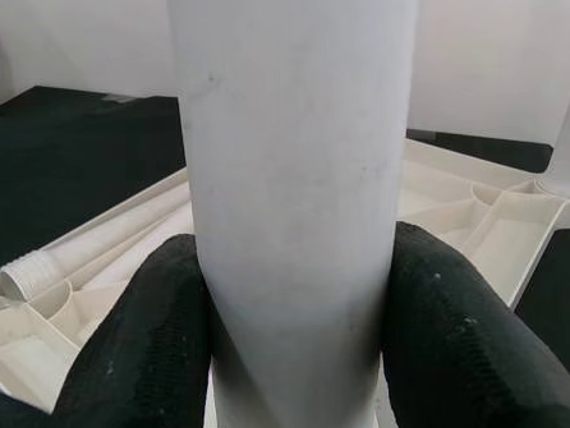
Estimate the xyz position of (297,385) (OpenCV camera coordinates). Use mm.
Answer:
(1, 26, 82)

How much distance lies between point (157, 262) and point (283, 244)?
2.3 cm

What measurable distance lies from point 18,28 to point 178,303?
38.05 inches

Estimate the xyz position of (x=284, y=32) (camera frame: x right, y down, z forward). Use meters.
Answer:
(0.000, -0.021, 0.060)

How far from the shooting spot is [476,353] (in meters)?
0.064

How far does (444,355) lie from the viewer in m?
0.068

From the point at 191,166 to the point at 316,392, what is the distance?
39 millimetres

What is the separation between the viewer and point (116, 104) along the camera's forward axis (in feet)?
2.760

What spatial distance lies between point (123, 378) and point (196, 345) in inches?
0.53

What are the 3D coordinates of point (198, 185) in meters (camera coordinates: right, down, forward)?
(-0.012, -0.004, 0.073)

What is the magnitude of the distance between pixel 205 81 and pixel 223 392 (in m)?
0.052

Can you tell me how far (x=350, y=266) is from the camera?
0.074 metres

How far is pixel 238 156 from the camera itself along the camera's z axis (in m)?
0.067

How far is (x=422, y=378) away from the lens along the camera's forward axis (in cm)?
7.1

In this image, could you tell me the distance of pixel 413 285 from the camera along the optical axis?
0.255 ft

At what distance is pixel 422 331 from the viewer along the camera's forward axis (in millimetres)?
73

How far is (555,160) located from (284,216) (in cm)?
55.2

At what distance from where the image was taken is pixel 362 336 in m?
0.082
